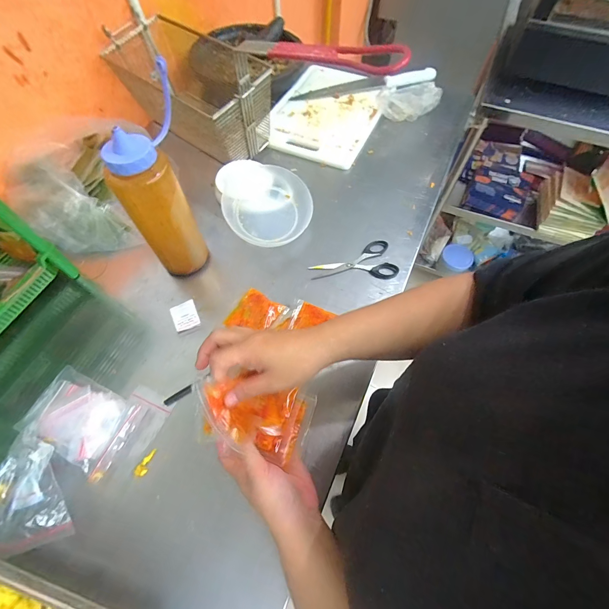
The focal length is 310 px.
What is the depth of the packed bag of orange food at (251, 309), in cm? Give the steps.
Opposite edges: (255, 289), (227, 326)
Physical span across the line of sight ≈ 7.7 cm
Span in pixels = √((255 - 227)² + (326 - 289)²) = 46 px
Distance from the camera = focal length · physical span / span in pixels = 310 · 7.7 / 46 = 51.9 cm
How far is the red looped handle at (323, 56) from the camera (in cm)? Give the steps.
Opposite edges: (238, 50), (411, 56)
Physical span across the line of sight ≈ 22.3 cm
Span in pixels = √((411 - 238)² + (56 - 50)²) = 173 px
Distance from the camera = focal length · physical span / span in pixels = 310 · 22.3 / 173 = 40.0 cm
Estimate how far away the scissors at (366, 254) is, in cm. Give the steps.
Opposite edges: (315, 277), (387, 248)
Physical span across the line of sight ≈ 13.8 cm
Span in pixels = √((387 - 315)² + (277 - 248)²) = 78 px
Distance from the camera = focal length · physical span / span in pixels = 310 · 13.8 / 78 = 54.8 cm
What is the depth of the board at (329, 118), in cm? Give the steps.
Opposite edges: (279, 101), (373, 130)
Physical span across the line of sight ≈ 23.9 cm
Span in pixels = √((373 - 279)² + (130 - 101)²) = 98 px
Distance from the camera = focal length · physical span / span in pixels = 310 · 23.9 / 98 = 75.6 cm
